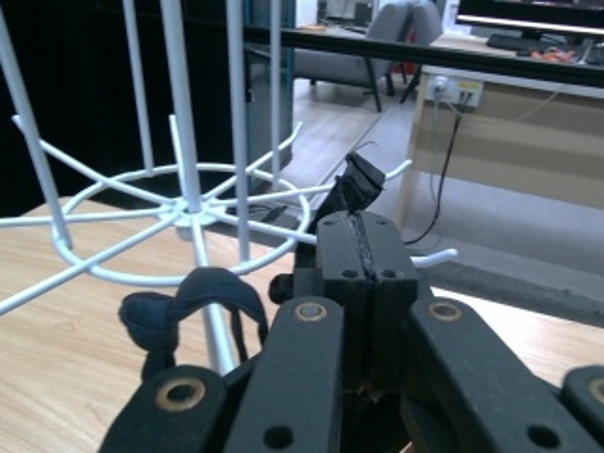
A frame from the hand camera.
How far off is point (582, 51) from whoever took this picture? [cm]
130.7 cm

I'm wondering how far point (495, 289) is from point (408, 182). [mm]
496 mm

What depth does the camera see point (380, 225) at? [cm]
11.0 cm

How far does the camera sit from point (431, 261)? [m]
0.119 m

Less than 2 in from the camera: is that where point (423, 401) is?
nope

